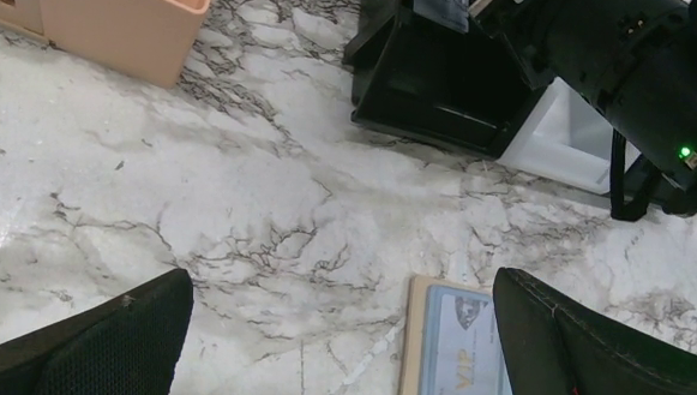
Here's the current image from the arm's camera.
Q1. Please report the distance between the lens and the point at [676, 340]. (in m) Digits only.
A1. 0.48

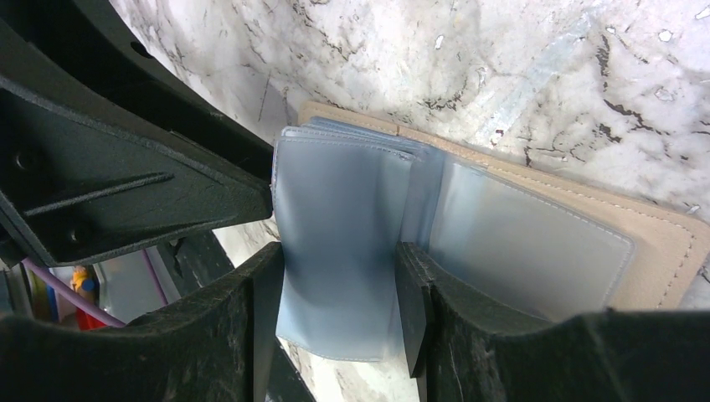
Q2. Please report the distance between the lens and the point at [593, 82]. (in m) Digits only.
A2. 0.10

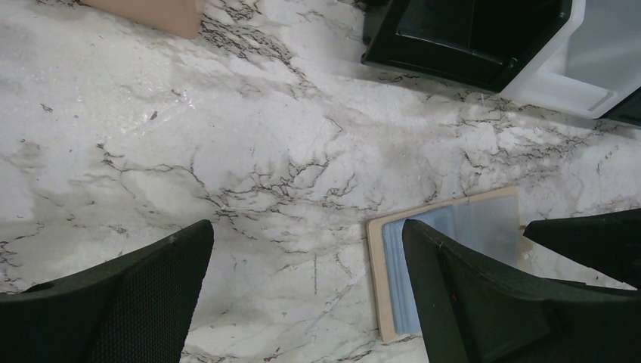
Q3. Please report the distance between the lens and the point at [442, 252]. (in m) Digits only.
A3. 0.10

